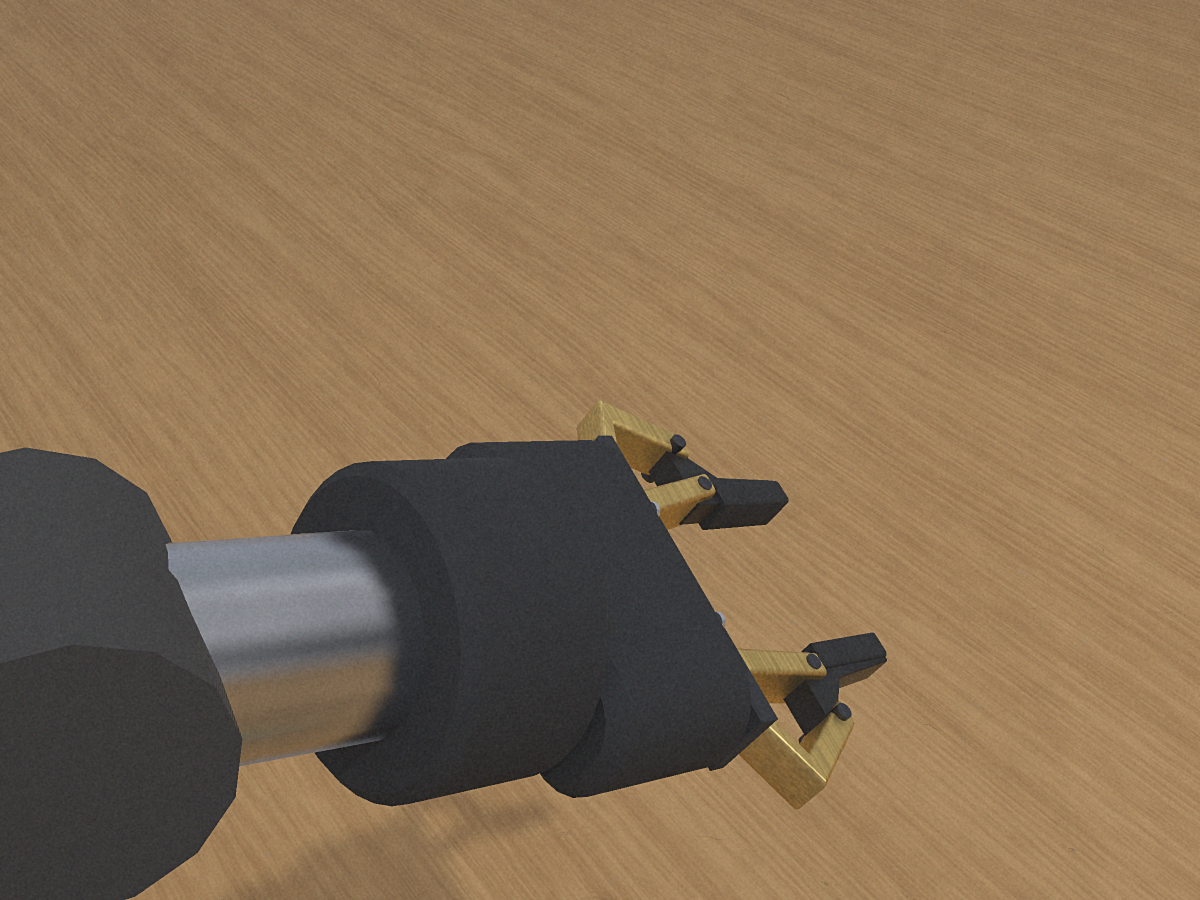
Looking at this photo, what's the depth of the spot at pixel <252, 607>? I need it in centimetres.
28.3cm

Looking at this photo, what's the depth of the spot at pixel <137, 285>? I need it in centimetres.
133.2cm

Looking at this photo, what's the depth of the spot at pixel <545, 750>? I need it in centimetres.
32.6cm

